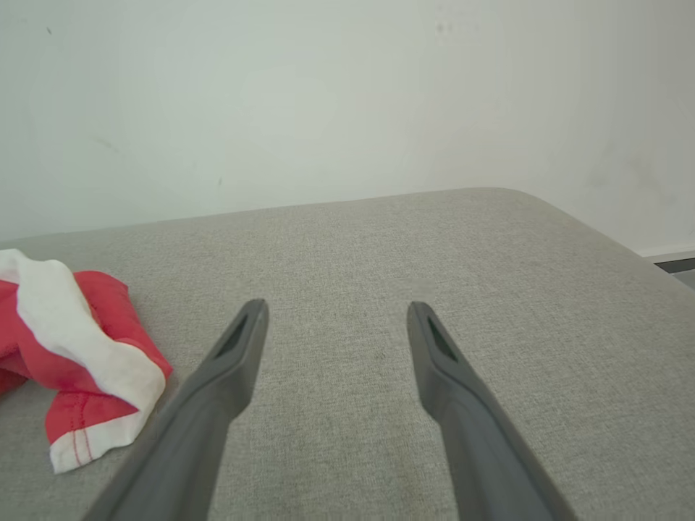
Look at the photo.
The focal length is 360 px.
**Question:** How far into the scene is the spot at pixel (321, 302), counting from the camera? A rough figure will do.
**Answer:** 26 centimeters

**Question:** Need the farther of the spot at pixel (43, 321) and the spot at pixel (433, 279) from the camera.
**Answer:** the spot at pixel (433, 279)

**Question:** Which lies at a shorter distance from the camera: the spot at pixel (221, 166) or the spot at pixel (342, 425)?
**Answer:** the spot at pixel (342, 425)

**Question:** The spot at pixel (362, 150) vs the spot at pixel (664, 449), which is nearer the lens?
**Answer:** the spot at pixel (664, 449)

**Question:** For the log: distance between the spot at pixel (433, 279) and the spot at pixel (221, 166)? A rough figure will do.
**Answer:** 44 centimeters

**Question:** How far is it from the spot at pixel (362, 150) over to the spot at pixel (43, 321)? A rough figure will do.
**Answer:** 51 centimeters

